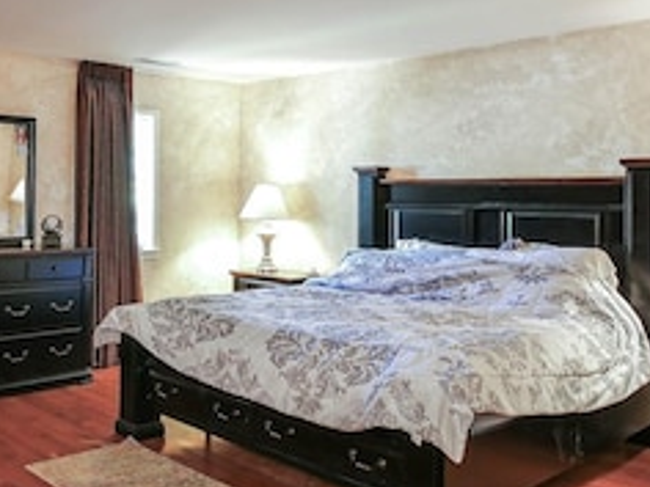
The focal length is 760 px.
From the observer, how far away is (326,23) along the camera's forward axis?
15.0ft

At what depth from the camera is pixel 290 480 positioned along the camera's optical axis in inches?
149

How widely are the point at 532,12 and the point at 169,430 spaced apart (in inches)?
122

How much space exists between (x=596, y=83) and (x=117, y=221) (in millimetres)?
3389

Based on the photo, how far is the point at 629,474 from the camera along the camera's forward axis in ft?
14.3

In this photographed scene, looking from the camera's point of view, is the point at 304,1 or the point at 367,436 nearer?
the point at 367,436

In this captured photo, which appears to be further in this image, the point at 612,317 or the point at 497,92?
the point at 497,92

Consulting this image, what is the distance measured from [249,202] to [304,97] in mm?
987

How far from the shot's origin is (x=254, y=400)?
354 cm

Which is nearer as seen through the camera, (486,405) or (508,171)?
(486,405)

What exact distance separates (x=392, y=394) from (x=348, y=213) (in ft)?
10.6

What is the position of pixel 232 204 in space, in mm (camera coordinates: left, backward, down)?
(871, -6930, -352)

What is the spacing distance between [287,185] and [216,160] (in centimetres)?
69

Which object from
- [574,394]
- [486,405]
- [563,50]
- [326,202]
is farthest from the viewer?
[326,202]

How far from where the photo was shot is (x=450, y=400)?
2970 millimetres

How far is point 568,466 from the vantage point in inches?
153

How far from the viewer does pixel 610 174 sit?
16.3 ft

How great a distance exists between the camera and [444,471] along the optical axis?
3039 millimetres

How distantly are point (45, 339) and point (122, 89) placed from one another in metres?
2.06

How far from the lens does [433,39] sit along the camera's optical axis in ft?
17.0

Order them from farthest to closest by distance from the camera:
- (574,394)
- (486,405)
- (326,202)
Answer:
(326,202) → (574,394) → (486,405)

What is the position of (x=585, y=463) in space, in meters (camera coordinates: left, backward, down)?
(-1.25, -4.38, 1.11)

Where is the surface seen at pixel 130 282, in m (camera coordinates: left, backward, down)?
(1.56, -5.95, 0.31)
